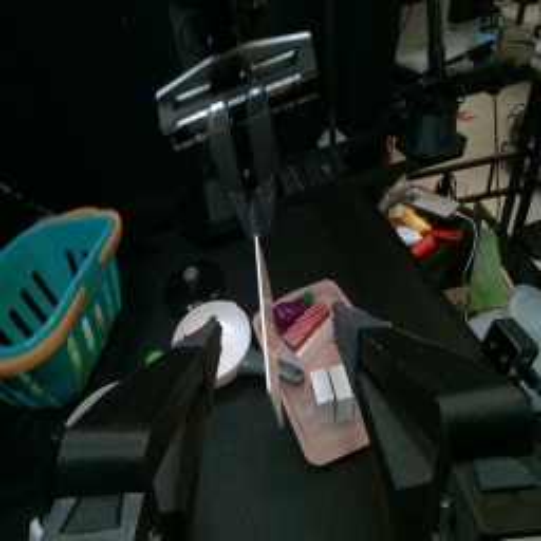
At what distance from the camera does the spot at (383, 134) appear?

about 34.3 inches

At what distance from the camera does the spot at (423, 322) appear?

about 19.0 inches

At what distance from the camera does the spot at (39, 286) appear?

about 23.1 inches

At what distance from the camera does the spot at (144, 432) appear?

about 2.9 inches

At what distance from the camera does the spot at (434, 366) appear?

about 3.4 inches

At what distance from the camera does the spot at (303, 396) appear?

about 16.9 inches

